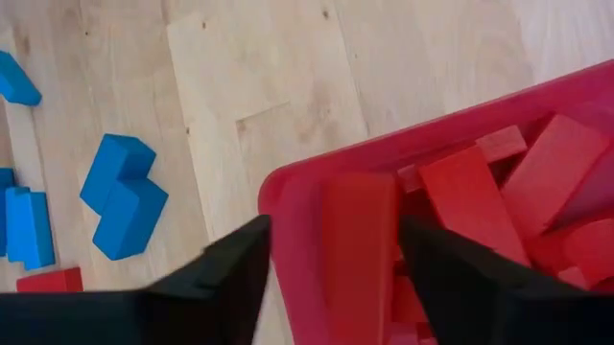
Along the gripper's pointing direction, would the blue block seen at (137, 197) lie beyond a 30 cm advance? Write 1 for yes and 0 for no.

0

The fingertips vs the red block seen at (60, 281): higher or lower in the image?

higher

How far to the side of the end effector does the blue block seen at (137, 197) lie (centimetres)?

left 14.1 cm

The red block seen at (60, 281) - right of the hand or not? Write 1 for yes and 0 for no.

0

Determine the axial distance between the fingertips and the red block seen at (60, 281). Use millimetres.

138 mm

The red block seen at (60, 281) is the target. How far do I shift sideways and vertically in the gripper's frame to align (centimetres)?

left 24.5 cm / down 14.1 cm

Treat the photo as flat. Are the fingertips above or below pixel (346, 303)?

above

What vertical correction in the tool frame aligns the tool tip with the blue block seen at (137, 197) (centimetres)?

down 4.4 cm

